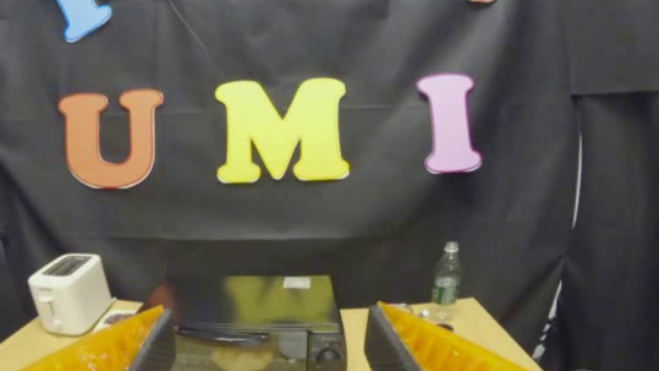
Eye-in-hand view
Depth-wise, of the spot at pixel (329, 339) and the spot at pixel (18, 236), the nearer is the spot at pixel (329, 339).
By my estimate, the spot at pixel (511, 312) is 117 cm from the camera.
Along the camera's viewing axis, the spot at pixel (542, 97) is 112 cm out.
Along the camera's viewing axis, the spot at pixel (253, 269) is 106 cm out.
The distance between the lens and the spot at pixel (566, 23) is 109 cm.
The z-distance from the camera to the spot at pixel (408, 138) is 109 cm.
